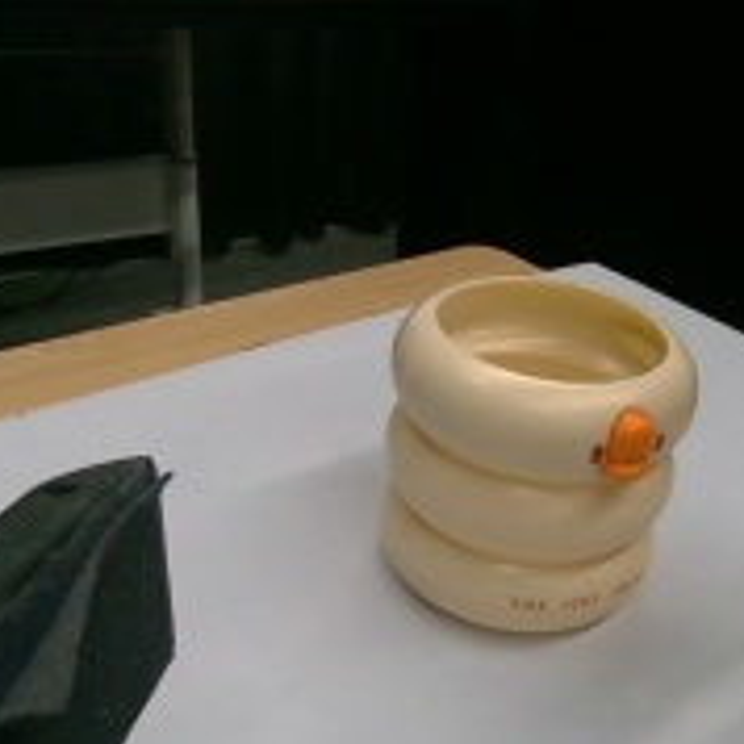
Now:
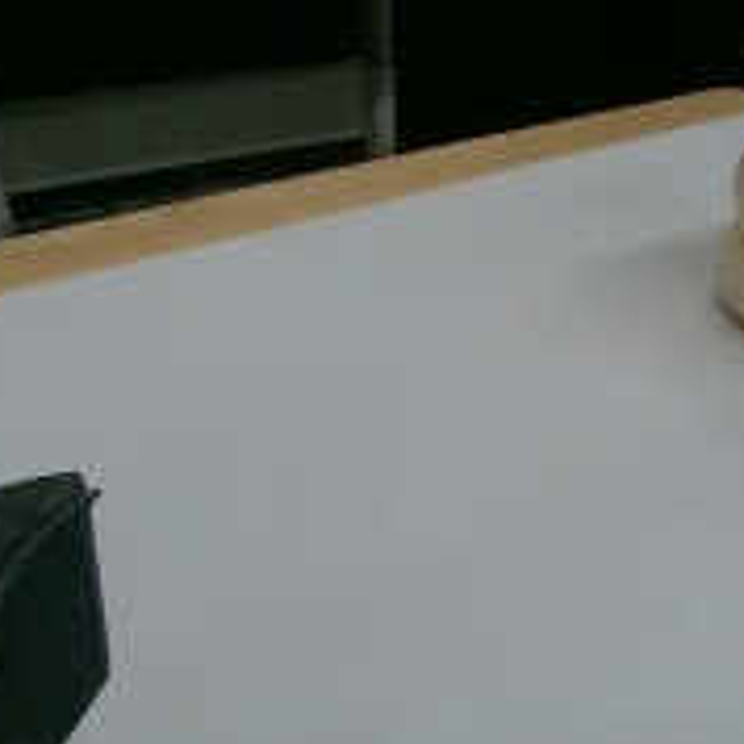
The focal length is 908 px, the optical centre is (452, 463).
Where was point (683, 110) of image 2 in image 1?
[426, 275]
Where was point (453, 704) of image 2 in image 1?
out of view
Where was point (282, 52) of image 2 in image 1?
[74, 148]
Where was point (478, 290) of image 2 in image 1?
hidden
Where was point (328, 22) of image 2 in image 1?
[125, 121]
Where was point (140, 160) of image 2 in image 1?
out of view
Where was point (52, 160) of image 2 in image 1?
out of view
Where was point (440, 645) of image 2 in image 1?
out of view
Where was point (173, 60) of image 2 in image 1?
out of view
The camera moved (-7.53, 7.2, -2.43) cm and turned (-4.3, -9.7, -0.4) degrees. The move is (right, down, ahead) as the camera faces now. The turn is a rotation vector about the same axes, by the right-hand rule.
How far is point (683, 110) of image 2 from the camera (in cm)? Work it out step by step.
Same point in image 1: (426, 275)
Lens distortion: small
Without the rotation = (426, 275) rotated by (4.3, 9.7, 0.4) degrees = (583, 201)
Shift in x = 583 − 683 = -100 px
Pixels from centre = 583 − 452 = 131 px
Depth = (focal length × move right − pixels from centre × move ahead) ÷ shift = (908 × (-7.53) − 131 × (-2.43)) ÷ (-100) = (-6837.24 − (-318.33)) ÷ (-100) = -6518.91 ÷ (-100) = 65.2 cm
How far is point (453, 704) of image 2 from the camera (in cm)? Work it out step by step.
Same point in image 1: out of view, so can't triangulate
Depth by eye ≈ 21.6 cm
